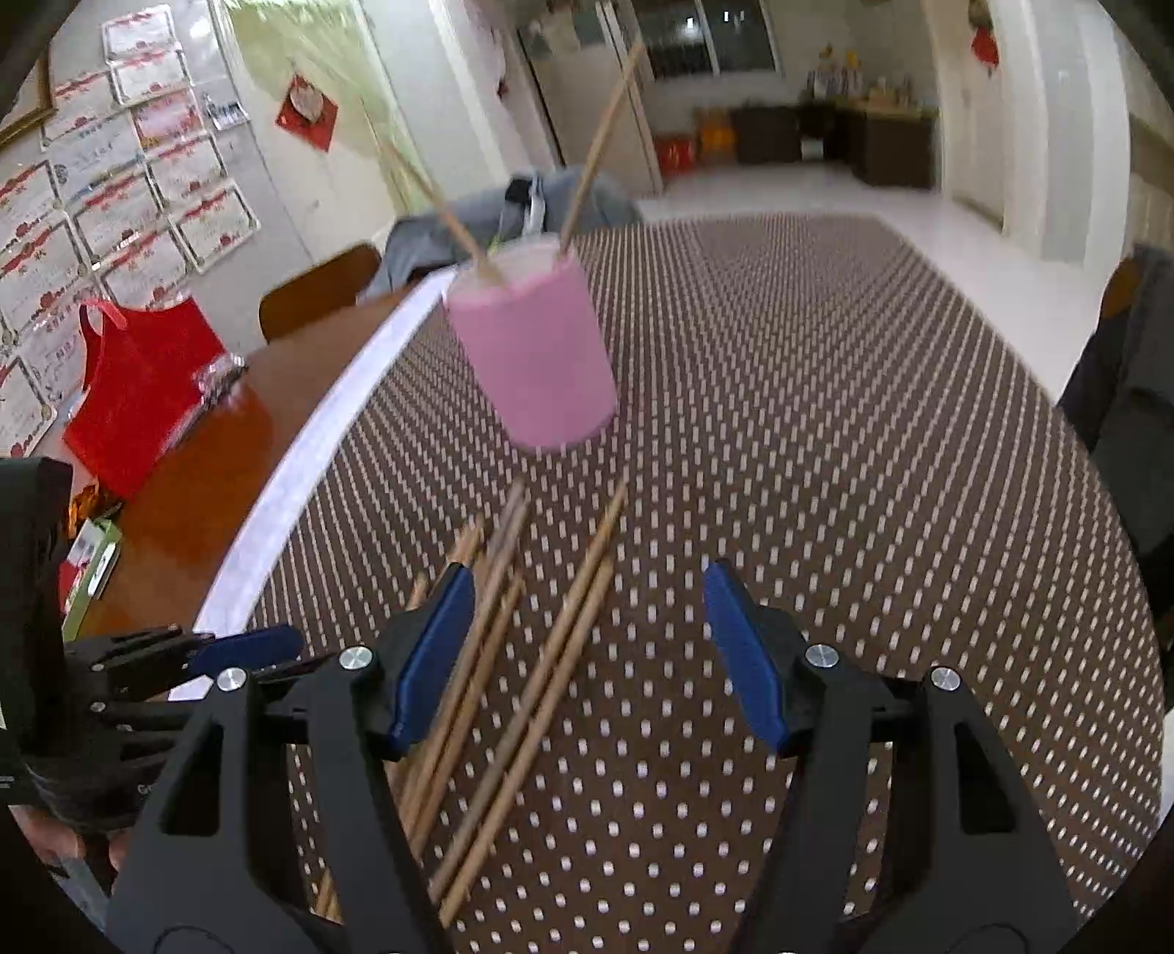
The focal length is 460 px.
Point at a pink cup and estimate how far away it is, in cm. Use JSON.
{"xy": [532, 339], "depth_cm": 23.6}
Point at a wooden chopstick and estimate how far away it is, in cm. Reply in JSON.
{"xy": [605, 574], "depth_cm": 20.9}
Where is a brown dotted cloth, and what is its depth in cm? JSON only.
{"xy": [825, 422], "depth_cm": 23.9}
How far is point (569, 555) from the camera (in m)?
0.224
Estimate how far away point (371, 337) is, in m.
0.531
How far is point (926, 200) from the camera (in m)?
2.180
